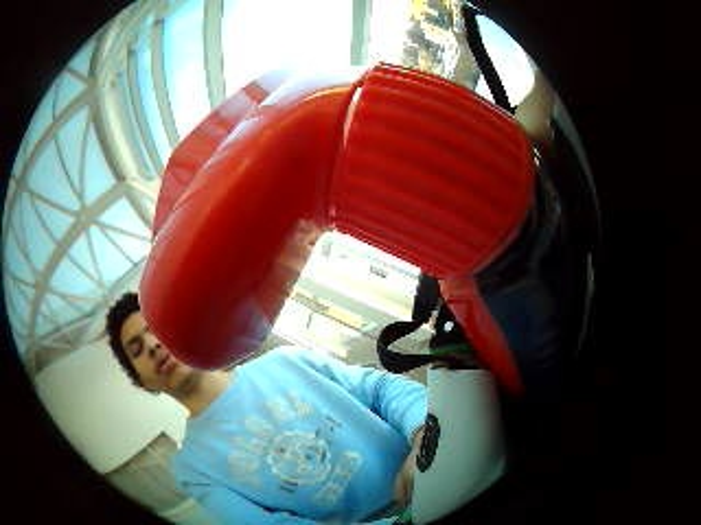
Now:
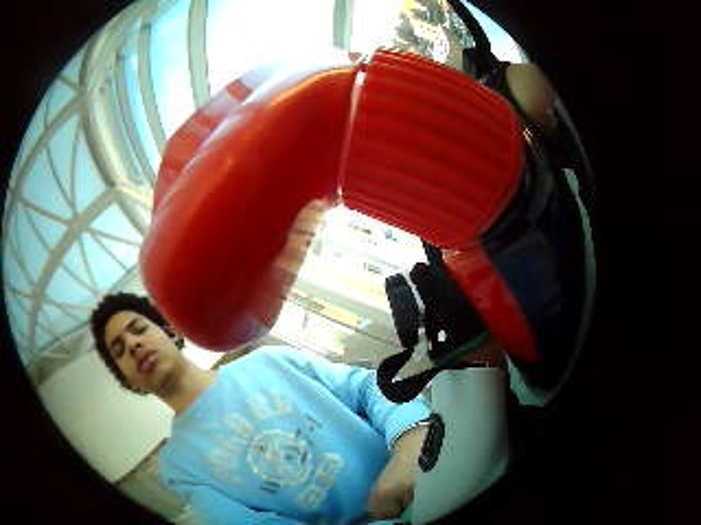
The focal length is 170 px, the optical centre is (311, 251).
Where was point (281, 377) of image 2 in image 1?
[299, 379]
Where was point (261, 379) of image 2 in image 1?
[280, 381]
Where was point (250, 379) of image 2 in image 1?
[269, 381]
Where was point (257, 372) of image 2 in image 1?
[275, 374]
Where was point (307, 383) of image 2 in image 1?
[325, 384]
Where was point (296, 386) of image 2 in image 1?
[314, 386]
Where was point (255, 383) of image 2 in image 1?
[273, 385]
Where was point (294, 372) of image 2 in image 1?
[312, 373]
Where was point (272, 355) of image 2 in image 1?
[289, 356]
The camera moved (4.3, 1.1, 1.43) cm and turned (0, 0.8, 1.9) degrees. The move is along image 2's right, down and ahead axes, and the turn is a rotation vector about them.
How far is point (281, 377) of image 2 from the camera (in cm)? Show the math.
In image 1: (299, 379)
Lens distortion: too large to triangulate
Depth by eye ~ 30.9 cm
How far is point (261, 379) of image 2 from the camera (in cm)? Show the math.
In image 1: (280, 381)
Lens distortion: too large to triangulate
Depth by eye ~ 30.2 cm
